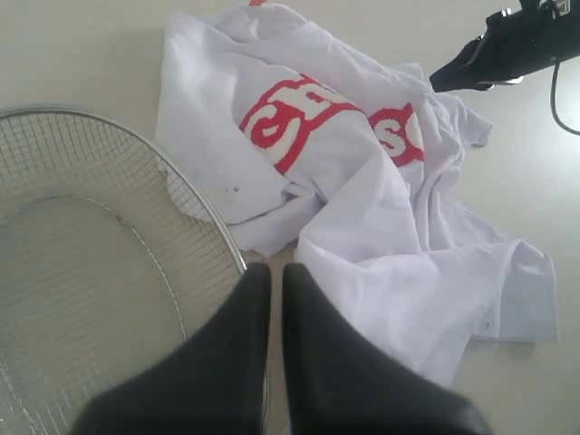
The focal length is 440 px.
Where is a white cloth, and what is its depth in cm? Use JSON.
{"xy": [283, 121], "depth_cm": 42.0}
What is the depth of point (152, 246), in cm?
38.7
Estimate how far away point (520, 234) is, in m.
0.549
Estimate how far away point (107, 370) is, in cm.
34.1
